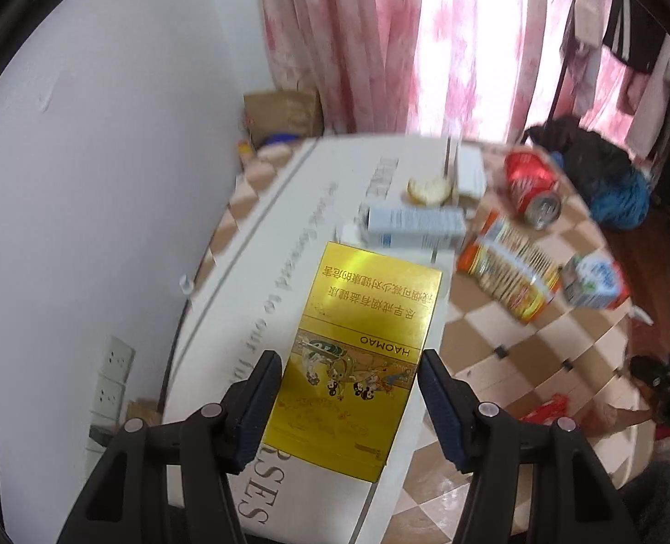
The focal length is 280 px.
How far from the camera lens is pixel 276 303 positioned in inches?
11.65

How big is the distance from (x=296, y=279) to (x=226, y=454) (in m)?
0.253

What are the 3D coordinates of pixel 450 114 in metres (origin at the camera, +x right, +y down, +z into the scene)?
(0.413, -0.583, 0.852)

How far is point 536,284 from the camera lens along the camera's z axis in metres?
0.229

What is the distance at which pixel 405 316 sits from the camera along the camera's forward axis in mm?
110

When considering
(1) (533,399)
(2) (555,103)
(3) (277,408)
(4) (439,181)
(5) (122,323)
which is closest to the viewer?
(3) (277,408)

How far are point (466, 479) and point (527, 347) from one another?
0.141 meters

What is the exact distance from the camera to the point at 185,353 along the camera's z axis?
0.275 metres

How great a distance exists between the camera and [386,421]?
98mm

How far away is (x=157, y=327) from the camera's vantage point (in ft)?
2.042

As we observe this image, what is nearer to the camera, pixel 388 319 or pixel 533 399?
pixel 388 319

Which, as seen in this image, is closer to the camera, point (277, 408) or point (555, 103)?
point (277, 408)

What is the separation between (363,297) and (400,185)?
11.94 inches

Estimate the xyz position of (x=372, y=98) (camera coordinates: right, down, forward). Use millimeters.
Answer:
(117, -573, 796)

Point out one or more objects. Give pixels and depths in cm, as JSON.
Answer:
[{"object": "white carton", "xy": [470, 174], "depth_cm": 30.9}, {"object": "yellow box", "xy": [362, 346], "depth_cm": 10.9}, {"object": "pale blue box", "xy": [415, 229], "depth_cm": 29.3}, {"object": "banana peel", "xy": [429, 190], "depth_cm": 35.8}]

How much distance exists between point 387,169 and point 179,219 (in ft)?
1.989

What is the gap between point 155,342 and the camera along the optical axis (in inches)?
23.96

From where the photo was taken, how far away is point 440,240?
0.298 metres
